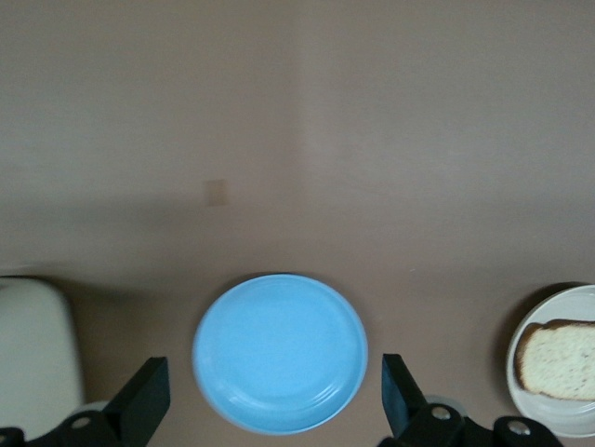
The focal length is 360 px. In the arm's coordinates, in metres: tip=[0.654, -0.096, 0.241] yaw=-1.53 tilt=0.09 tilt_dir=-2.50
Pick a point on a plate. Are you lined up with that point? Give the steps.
Plate: pixel (280, 349)
Spot straight below the gripper: (280, 245)
Gap right in the image ≈ -0.004 m
Gap up in the image ≈ -0.125 m
Image right, in the arm's axes = (cos(yaw), sin(yaw)) = (cos(-1.53), sin(-1.53)) = (0.041, -0.999)
Image up, in the arm's axes = (-sin(yaw), cos(yaw)) = (0.999, 0.041)
Move = gap right · image right + gap up · image up = -0.004 · (0.041, -0.999) + (-0.125) · (0.999, 0.041) = (-0.125, -0.001) m
Goal = tip + move = (0.654, -0.096) + (-0.125, -0.001) = (0.529, -0.097) m
Distance to move = √((-0.125)² + (-0.001)²) = 0.125 m
Lined up (within 0.02 m)? 0.125 ≥ 0.02, so no
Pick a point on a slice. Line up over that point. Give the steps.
Slice: pixel (554, 356)
Spot straight below the gripper: (280, 245)
Gap right in the image ≈ 0.332 m
Gap up in the image ≈ -0.145 m
Image right, in the arm's axes = (cos(yaw), sin(yaw)) = (cos(-1.53), sin(-1.53)) = (0.041, -0.999)
Image up, in the arm's axes = (-sin(yaw), cos(yaw)) = (0.999, 0.041)
Move = gap right · image right + gap up · image up = 0.332 · (0.041, -0.999) + (-0.145) · (0.999, 0.041) = (-0.131, -0.338) m
Goal = tip + move = (0.654, -0.096) + (-0.131, -0.338) = (0.523, -0.434) m
Distance to move = √((-0.131)² + (-0.338)²) = 0.362 m
Lined up already (within 0.02 m)? 0.362 ≥ 0.02, so no
